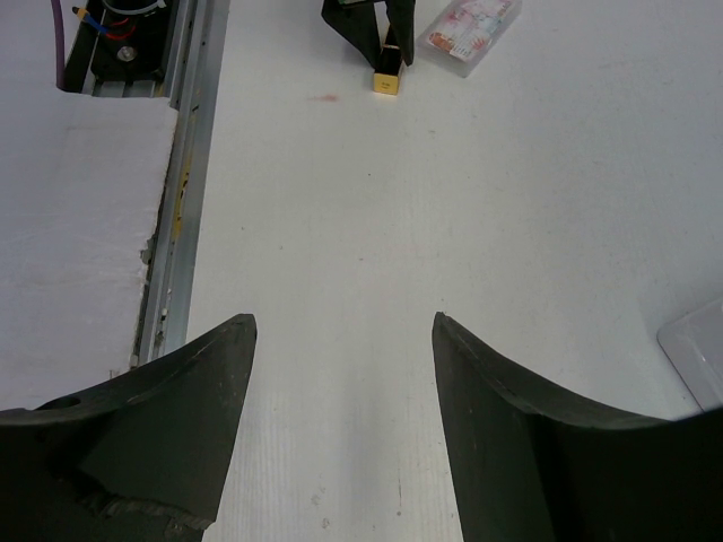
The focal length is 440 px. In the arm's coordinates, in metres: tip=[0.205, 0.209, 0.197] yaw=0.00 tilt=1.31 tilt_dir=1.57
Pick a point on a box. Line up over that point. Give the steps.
Box: at (695, 356)
Going straight down, the gripper lands at: (345, 405)
Offset right in the image: about 0.240 m
Offset up in the image: about 0.031 m
Image right, in the arm's axes = (cos(yaw), sin(yaw)) = (cos(0.00), sin(0.00)) = (1.000, 0.000)
Image up, in the arm's axes = (-sin(yaw), cos(yaw)) = (0.000, 1.000)
Move = offset right * image right + offset up * image up = 0.240 * (1.000, 0.000) + 0.031 * (0.000, 1.000) = (0.240, 0.031) m
Target = tip + move = (0.205, 0.209) + (0.240, 0.031) = (0.445, 0.240) m
Distance to move = sqrt(0.240^2 + 0.031^2) = 0.242 m
Lined up before the move (within 0.02 m)? 0.242 >= 0.02, so no
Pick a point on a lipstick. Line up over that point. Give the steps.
Lipstick: at (386, 79)
Going straight down, the gripper lands at: (345, 405)
Offset right in the image: about 0.031 m
Offset up in the image: about 0.292 m
Image right, in the arm's axes = (cos(yaw), sin(yaw)) = (cos(0.00), sin(0.00)) = (1.000, 0.000)
Image up, in the arm's axes = (-sin(yaw), cos(yaw)) = (0.000, 1.000)
Move = offset right * image right + offset up * image up = 0.031 * (1.000, 0.000) + 0.292 * (0.000, 1.000) = (0.031, 0.292) m
Target = tip + move = (0.205, 0.209) + (0.031, 0.292) = (0.236, 0.501) m
Distance to move = sqrt(0.031^2 + 0.292^2) = 0.294 m
Lined up before the move (within 0.02 m)? 0.294 >= 0.02, so no
